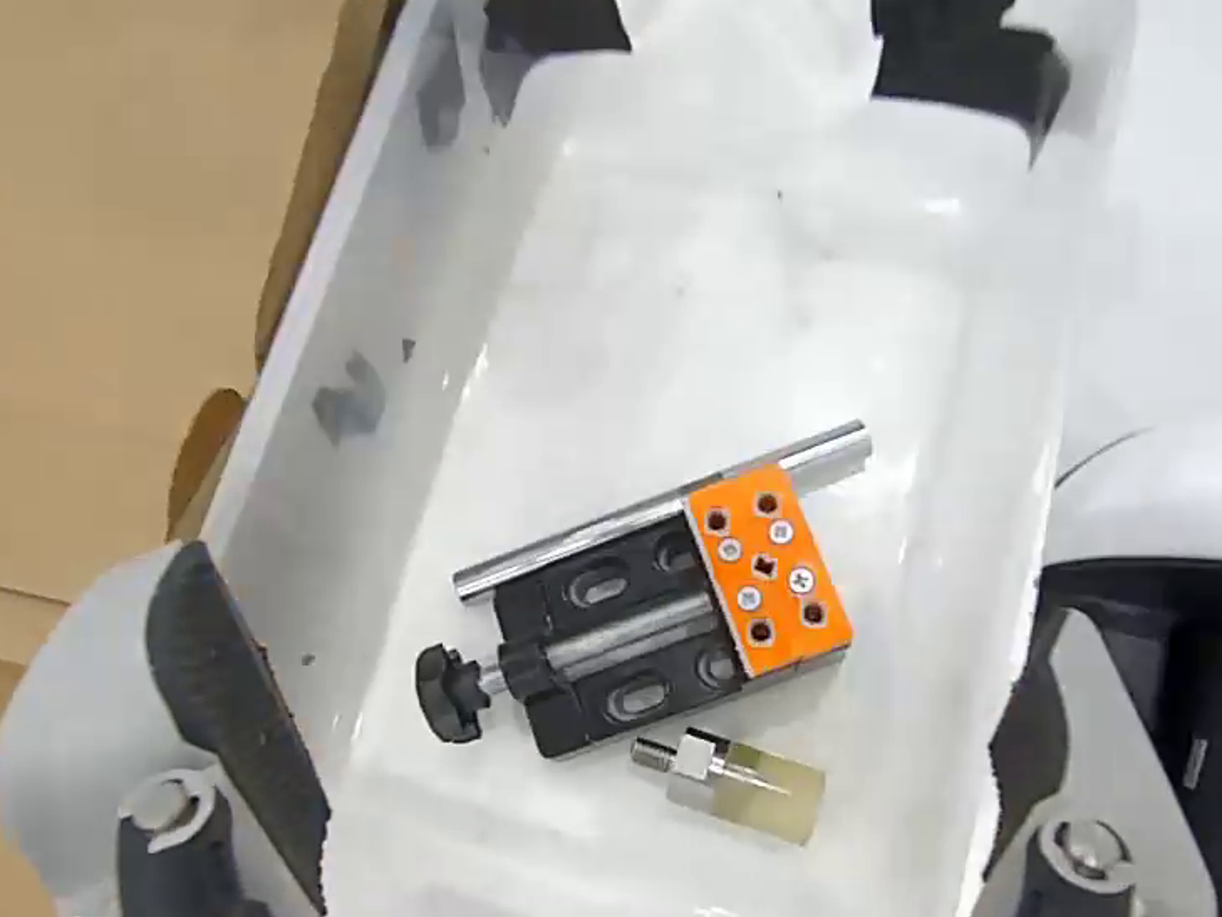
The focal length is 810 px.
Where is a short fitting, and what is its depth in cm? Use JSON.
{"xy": [731, 778], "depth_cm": 26.6}
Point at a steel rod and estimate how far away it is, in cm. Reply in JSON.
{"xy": [659, 512], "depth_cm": 27.8}
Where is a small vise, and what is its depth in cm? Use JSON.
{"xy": [659, 622], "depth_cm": 26.1}
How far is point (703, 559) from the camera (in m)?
0.248
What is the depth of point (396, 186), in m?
0.240
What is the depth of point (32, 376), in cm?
28.5
